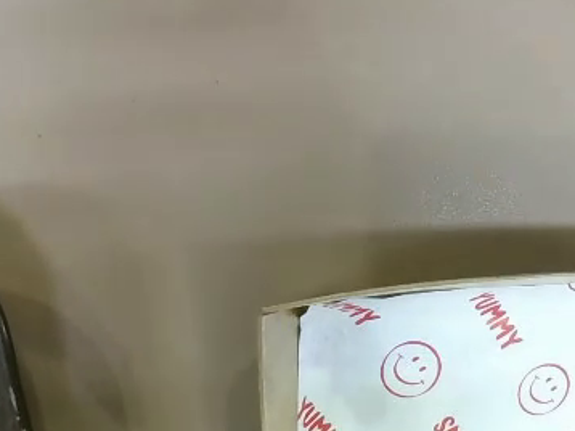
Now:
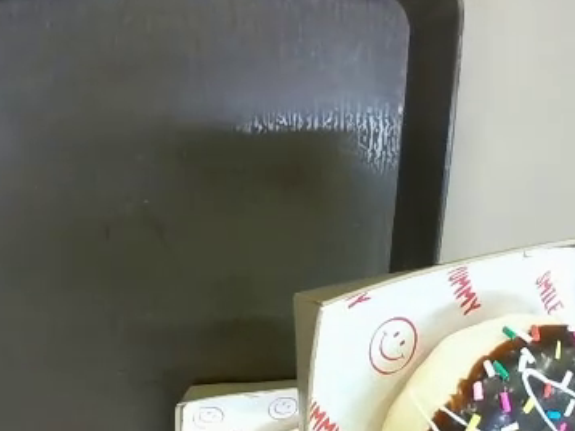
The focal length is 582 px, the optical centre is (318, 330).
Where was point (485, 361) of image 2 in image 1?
out of view
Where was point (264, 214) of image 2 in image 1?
out of view
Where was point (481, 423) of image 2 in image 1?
out of view
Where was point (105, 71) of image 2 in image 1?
out of view
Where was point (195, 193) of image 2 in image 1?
out of view
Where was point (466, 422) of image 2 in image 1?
out of view
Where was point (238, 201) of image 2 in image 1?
out of view
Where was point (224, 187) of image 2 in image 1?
out of view
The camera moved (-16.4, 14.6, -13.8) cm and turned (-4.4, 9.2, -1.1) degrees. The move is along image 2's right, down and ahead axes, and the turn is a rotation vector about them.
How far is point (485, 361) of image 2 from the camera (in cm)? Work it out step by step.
Same point in image 1: out of view, so can't triangulate
Depth ≈ 15.6 cm
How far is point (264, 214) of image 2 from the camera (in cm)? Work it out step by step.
Same point in image 1: out of view, so can't triangulate
Depth ≈ 30.2 cm
